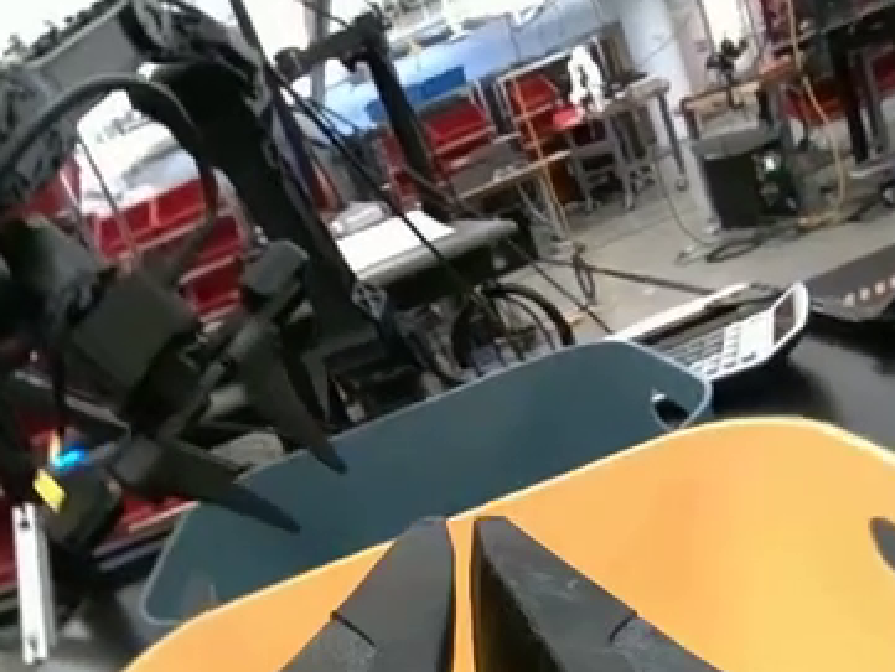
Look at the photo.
Q: Looking at the gripper, is the yellow bin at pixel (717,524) off to its left or its right?
A: right
Q: How far forward must the end effector still travel before its fingertips draw even with the yellow bin? Answer in cm. Digits only.
A: 18.0
